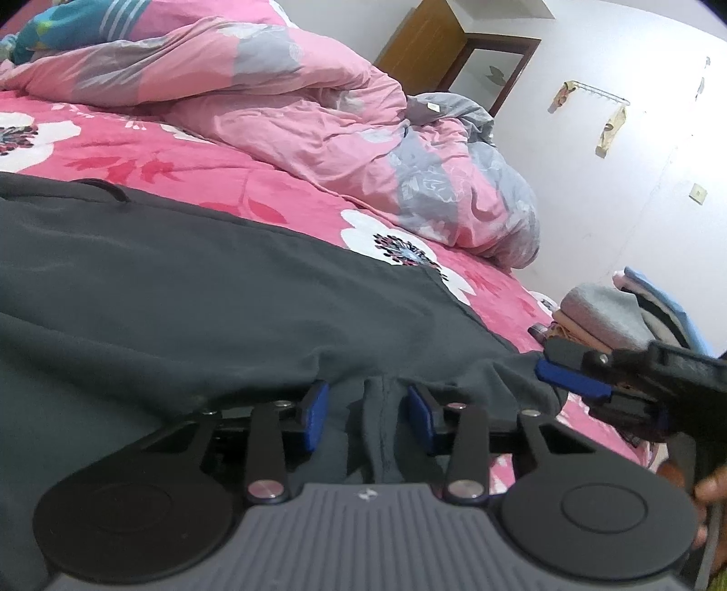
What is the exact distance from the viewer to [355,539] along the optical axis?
0.047 meters

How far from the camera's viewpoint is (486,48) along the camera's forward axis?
2216mm

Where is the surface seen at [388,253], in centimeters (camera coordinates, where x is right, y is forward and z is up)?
(3.2, 45.9, 7.3)

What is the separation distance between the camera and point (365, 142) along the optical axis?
647 mm

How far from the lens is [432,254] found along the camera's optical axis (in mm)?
589

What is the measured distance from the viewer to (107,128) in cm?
32.1

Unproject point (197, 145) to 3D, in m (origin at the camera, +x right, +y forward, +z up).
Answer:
(-0.268, 0.445, 0.259)

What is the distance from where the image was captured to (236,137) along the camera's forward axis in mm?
526

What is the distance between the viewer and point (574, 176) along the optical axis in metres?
1.595

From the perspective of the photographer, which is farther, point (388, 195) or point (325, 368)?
point (388, 195)

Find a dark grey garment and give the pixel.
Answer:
(226,295)

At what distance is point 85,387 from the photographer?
0.288 feet

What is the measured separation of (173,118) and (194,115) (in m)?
0.046

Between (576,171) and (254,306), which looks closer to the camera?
(254,306)

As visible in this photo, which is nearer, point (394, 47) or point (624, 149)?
point (624, 149)

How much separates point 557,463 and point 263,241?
248mm

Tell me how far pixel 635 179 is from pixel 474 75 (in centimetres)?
200.2

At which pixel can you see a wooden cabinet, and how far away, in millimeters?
[431,41], 2099 millimeters

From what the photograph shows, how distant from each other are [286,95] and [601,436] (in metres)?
0.795

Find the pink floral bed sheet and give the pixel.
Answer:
(159, 159)
